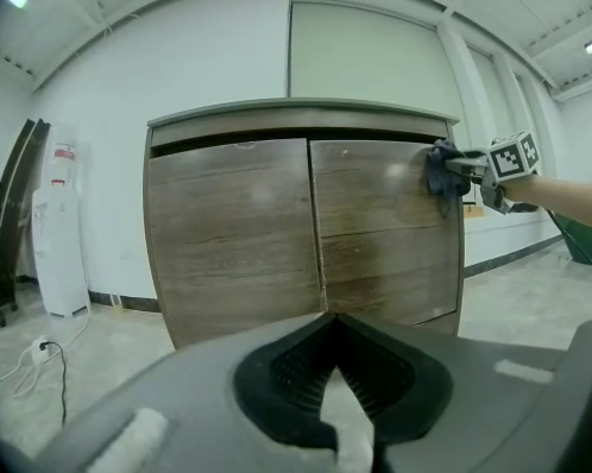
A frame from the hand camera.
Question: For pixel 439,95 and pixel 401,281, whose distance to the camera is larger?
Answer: Pixel 439,95 is the farther one.

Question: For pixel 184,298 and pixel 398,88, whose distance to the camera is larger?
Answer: Pixel 398,88 is the farther one.

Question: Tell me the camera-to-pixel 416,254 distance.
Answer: Around 13.5 in.

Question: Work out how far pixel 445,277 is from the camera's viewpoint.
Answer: Roughly 13.5 in.

